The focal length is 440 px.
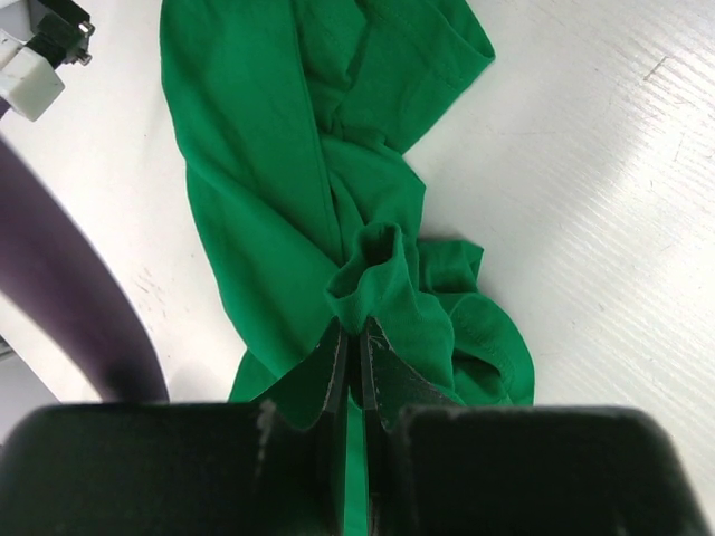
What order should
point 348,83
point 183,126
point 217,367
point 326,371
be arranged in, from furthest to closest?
point 217,367 → point 183,126 → point 348,83 → point 326,371

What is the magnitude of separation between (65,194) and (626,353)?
17.94 inches

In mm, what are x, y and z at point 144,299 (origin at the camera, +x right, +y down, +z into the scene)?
(-193, 22, 389)

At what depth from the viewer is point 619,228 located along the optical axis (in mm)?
202

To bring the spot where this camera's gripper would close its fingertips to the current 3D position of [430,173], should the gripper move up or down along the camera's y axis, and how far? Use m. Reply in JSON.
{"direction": "up", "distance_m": 0.071}

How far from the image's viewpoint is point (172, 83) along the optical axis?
0.25m

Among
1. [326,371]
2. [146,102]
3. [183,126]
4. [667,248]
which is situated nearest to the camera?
[326,371]

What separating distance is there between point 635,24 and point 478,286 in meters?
0.14

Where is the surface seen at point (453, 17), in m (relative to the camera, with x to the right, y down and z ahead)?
(0.043, -0.119, 0.200)

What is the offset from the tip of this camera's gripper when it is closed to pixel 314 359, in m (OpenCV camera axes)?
(-0.009, 0.003, -0.046)

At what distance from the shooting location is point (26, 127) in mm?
393

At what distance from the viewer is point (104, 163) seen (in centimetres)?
35.7

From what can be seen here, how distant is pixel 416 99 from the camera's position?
8.65 inches

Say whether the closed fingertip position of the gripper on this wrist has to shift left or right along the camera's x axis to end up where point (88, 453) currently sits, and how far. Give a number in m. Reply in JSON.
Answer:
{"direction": "left", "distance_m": 0.018}

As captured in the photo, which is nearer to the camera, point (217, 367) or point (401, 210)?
point (401, 210)

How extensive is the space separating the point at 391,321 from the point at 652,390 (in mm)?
155

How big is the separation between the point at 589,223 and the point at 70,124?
0.40 metres

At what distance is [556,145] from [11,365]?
2.404 feet

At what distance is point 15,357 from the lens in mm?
614

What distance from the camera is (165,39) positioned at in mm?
242

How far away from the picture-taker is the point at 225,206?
0.27 m

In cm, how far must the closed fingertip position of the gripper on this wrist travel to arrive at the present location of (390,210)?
10.5

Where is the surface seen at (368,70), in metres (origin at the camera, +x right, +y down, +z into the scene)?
(0.004, -0.104, 0.223)

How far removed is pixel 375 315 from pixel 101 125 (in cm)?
31.8

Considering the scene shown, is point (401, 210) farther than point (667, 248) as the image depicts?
Yes

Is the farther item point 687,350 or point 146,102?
point 146,102

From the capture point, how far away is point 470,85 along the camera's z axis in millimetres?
212
